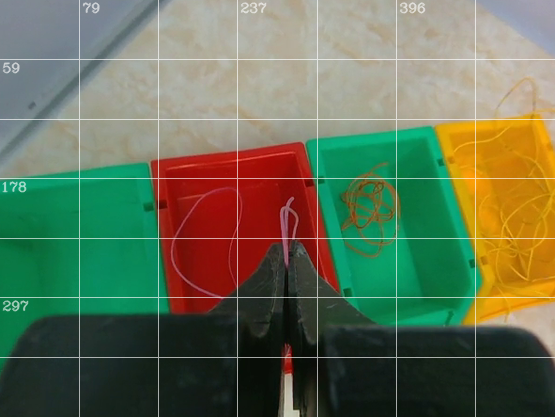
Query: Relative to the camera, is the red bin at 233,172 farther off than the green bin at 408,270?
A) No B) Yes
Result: A) No
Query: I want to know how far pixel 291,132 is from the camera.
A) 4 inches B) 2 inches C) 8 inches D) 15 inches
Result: D) 15 inches
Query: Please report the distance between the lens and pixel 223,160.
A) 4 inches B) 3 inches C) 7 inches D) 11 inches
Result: D) 11 inches
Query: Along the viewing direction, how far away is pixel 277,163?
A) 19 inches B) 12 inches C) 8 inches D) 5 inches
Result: B) 12 inches
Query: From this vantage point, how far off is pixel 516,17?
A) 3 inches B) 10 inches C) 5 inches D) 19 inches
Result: D) 19 inches
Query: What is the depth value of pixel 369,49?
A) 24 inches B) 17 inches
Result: B) 17 inches
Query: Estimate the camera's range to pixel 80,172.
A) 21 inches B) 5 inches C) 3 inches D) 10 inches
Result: D) 10 inches
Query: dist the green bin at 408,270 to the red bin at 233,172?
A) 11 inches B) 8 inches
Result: B) 8 inches
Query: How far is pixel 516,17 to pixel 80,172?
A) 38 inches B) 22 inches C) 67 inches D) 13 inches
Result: B) 22 inches
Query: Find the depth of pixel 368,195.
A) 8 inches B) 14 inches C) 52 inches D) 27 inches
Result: B) 14 inches
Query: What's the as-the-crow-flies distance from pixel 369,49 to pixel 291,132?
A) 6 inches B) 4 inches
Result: A) 6 inches
